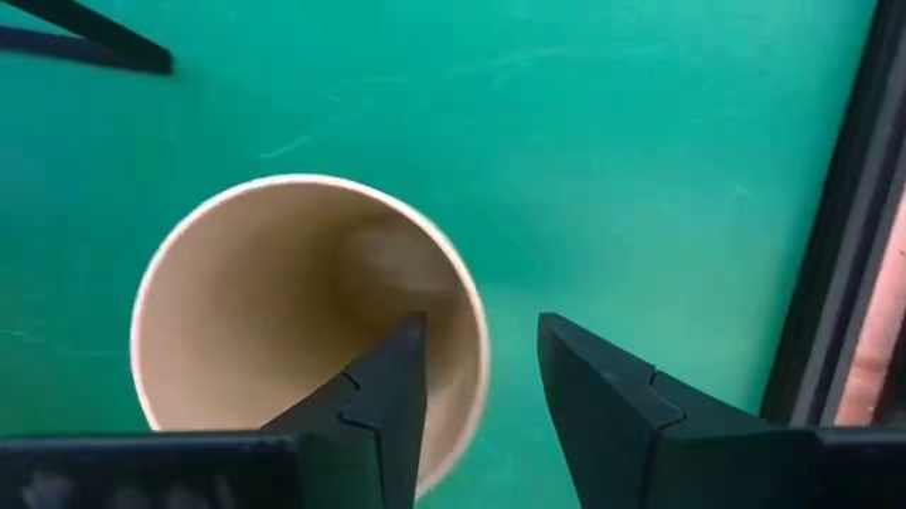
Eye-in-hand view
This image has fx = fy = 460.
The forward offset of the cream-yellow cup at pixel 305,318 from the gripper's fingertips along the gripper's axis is 2.3 inches.
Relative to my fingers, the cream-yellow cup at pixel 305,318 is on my left.
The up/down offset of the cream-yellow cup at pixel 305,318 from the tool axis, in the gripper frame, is 1.1 inches down.
